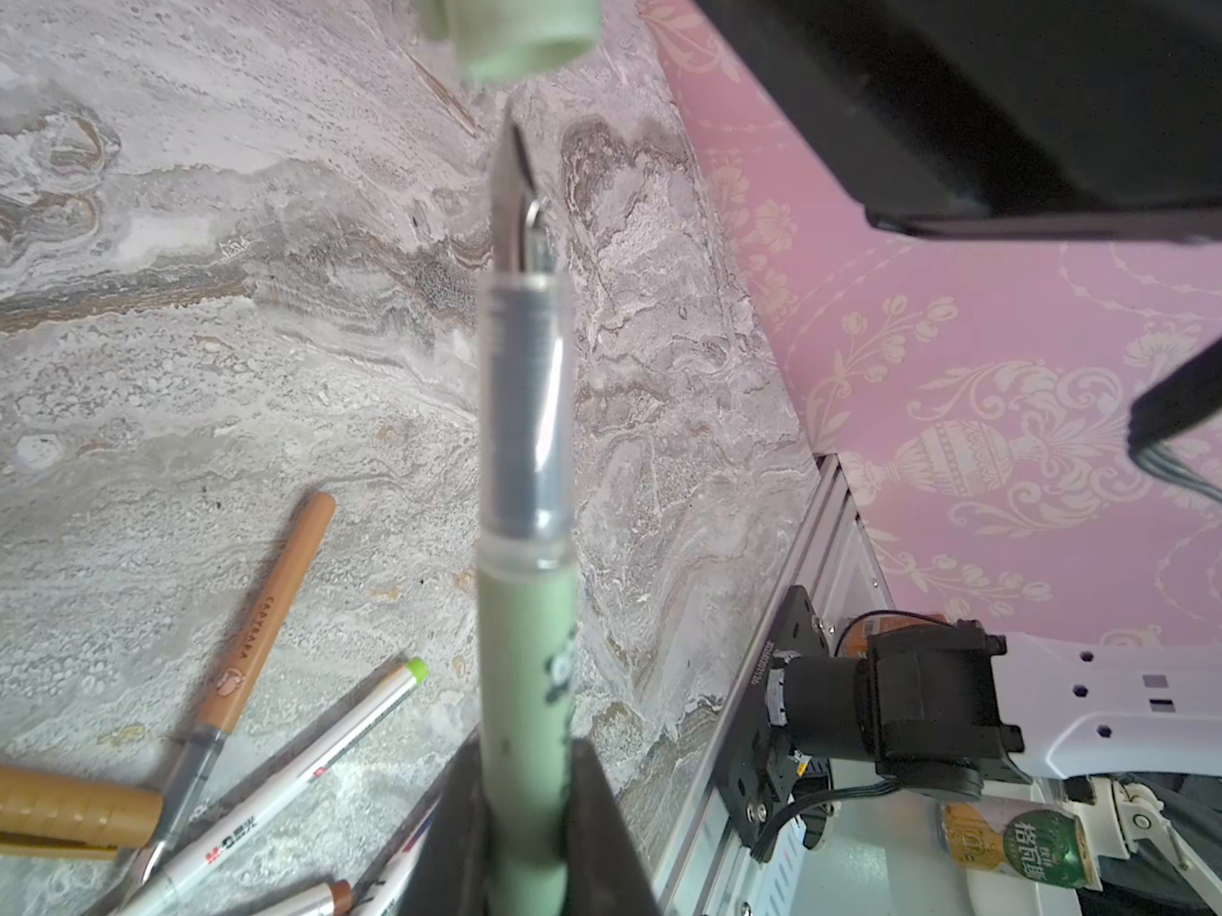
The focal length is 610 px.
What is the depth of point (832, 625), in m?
0.57
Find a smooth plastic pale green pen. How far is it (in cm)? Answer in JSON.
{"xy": [528, 570], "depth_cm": 6.6}
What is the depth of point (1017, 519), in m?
0.62
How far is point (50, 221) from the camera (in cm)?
19.6
